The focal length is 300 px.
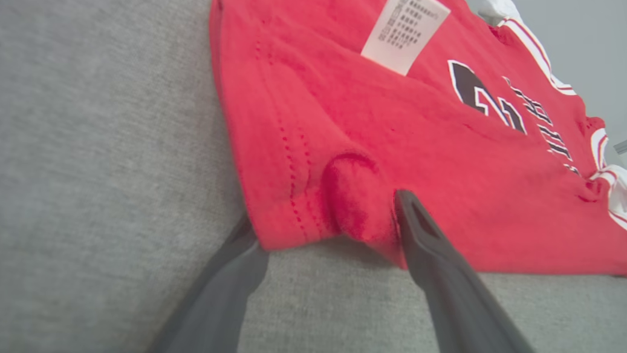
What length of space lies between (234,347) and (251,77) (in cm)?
7.2

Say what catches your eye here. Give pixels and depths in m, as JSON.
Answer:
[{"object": "white care label", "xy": [404, 26], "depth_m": 0.109}]

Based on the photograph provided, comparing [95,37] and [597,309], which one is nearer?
[95,37]

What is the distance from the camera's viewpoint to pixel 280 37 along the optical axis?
105 mm

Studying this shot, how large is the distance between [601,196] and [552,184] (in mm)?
79

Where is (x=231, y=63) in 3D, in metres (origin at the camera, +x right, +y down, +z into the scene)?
(-0.025, -0.035, 0.093)

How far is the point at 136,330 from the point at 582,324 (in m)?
0.225

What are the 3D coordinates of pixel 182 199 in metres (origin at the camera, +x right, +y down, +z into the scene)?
(-0.036, 0.006, 0.085)

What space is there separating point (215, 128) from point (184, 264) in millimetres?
40

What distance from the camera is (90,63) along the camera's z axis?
0.085 meters

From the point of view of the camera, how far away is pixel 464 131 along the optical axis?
0.460ft

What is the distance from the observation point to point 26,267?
0.067 meters

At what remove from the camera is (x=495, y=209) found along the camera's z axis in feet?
0.445

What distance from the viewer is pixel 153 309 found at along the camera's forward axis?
0.250ft

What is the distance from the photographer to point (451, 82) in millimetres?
165

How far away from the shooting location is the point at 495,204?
13.6 centimetres

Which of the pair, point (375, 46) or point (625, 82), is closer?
point (375, 46)

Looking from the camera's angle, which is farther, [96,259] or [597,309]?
[597,309]
